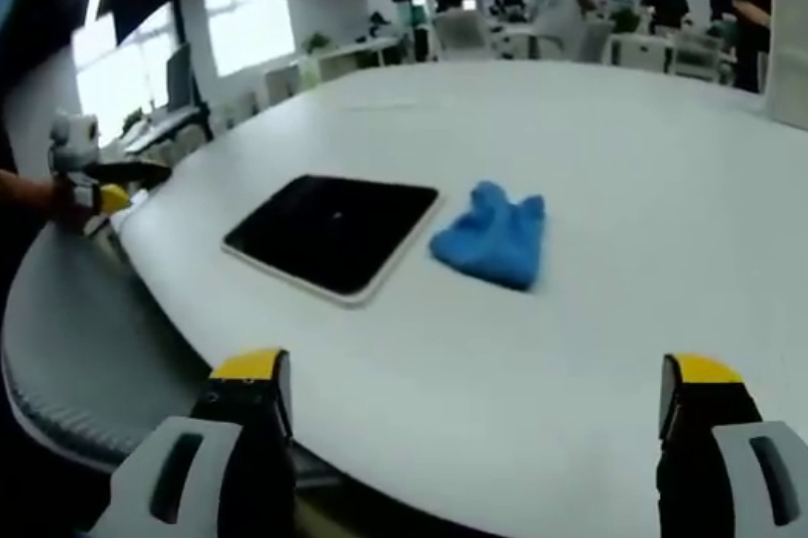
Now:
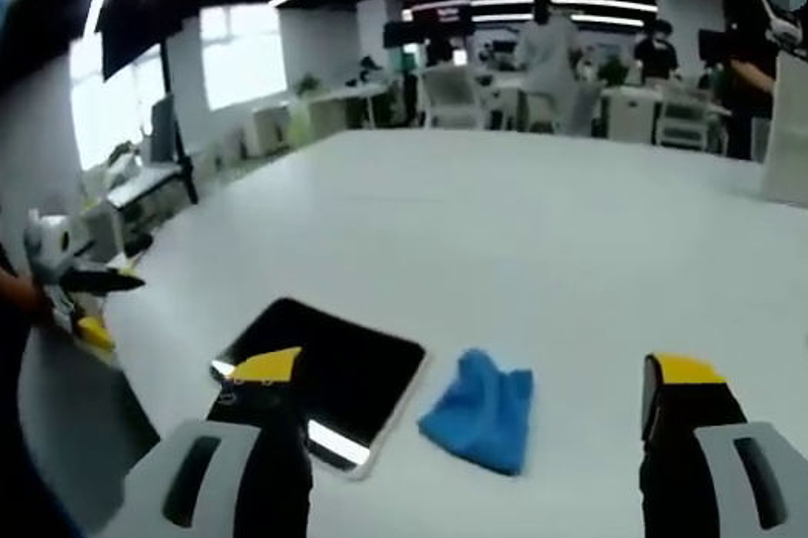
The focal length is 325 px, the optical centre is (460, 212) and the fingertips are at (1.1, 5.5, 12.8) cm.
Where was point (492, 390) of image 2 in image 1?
[503, 213]
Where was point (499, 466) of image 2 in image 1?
[509, 278]
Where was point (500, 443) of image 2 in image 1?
[510, 256]
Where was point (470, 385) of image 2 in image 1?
[480, 210]
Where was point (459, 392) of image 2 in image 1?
[469, 216]
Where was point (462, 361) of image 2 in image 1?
[474, 193]
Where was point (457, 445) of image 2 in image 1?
[465, 258]
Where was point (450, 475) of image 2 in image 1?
[458, 294]
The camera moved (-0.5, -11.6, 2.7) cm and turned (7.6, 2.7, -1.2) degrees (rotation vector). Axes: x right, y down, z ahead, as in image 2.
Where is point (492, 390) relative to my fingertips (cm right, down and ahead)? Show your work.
In image 1: (503, 213)
Lens distortion: too large to triangulate
Depth: about 24.7 cm
Right of the camera: about 2.7 cm
Down from the camera: about 15.3 cm
Offset = (right, down, depth) - fingertips = (2.7, 15.3, 24.7) - (1.1, 5.5, 12.8) = (1.6, 9.8, 11.9) cm
Would the fingertips close on that exact spot? no
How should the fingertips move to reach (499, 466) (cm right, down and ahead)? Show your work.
In image 1: (509, 278)
Lens distortion: too large to triangulate
Depth: about 19.1 cm
Right of the camera: about 3.0 cm
Down from the camera: about 19.5 cm
Offset = (right, down, depth) - fingertips = (3.0, 19.5, 19.1) - (1.1, 5.5, 12.8) = (1.9, 14.0, 6.3) cm
Would the fingertips close on that exact spot? no
